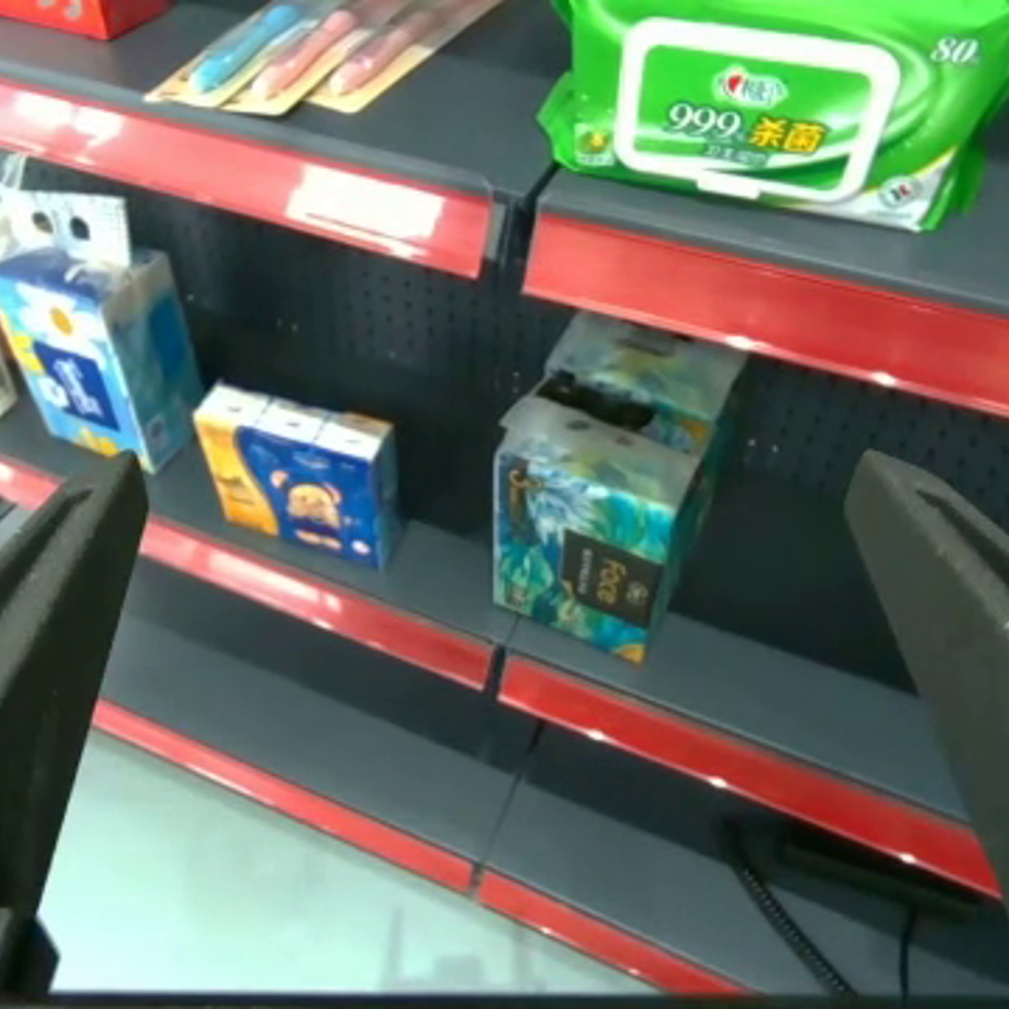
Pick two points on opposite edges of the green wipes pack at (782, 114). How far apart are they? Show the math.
Actual size ≈ 21.0 cm
Opposite edges: (542, 114), (990, 114)
Apparent size = 990 − 542 = 448 px
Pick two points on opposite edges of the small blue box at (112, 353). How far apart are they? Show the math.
Actual size ≈ 14.9 cm
Opposite edges: (29, 377), (185, 333)
Apparent size = √((185 − 29)² + (377 − 333)²) = 162 px
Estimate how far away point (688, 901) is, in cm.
94.5
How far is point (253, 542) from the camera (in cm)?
80.2
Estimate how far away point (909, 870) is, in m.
0.962
